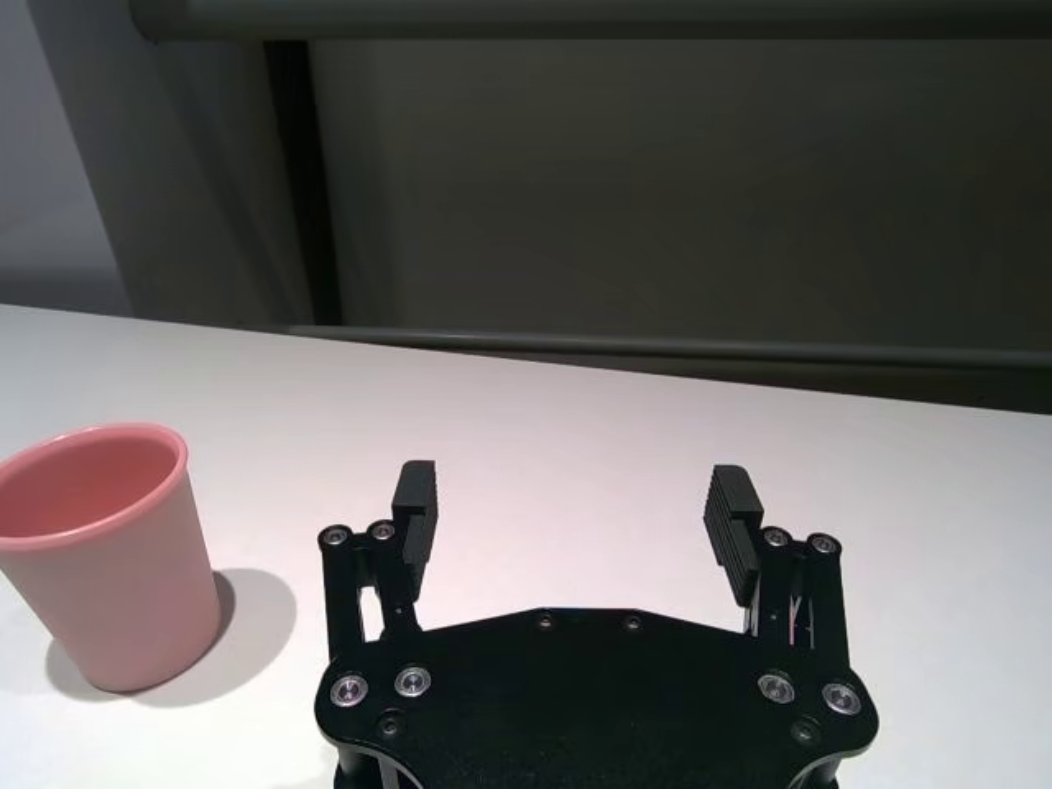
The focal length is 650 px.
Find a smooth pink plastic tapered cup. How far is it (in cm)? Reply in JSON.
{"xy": [104, 554], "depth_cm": 20.9}
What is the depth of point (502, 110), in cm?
83.0
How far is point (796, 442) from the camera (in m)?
0.383
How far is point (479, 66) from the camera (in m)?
0.805
